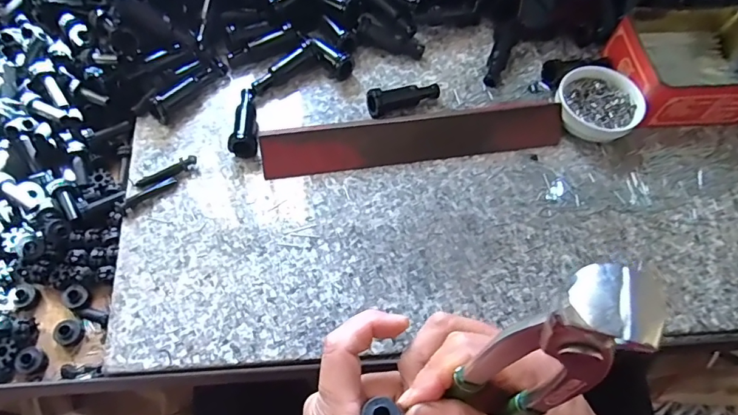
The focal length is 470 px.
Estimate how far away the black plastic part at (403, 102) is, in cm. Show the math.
Opposite edges: (366, 103), (439, 97)
Actual size ≈ 6.5 cm
Size in pixels = sqrt((439 - 366)^2 + (103 - 97)^2) = 73 px
Distance from the camera = focal length * actual size / size in pixels = 470 * 6.5 / 73 = 41.8 cm
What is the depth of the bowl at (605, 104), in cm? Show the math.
Opposite edges: (554, 101), (645, 101)
Actual size ≈ 8.1 cm
Size in pixels = 645 - 554 = 91 px
Distance from the camera = focal length * actual size / size in pixels = 470 * 8.1 / 91 = 41.8 cm
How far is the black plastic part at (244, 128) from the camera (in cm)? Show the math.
Opposite edges: (244, 89), (244, 159)
Actual size ≈ 6.0 cm
Size in pixels = 159 - 89 = 70 px
Distance from the camera = focal length * actual size / size in pixels = 470 * 6.0 / 70 = 40.3 cm
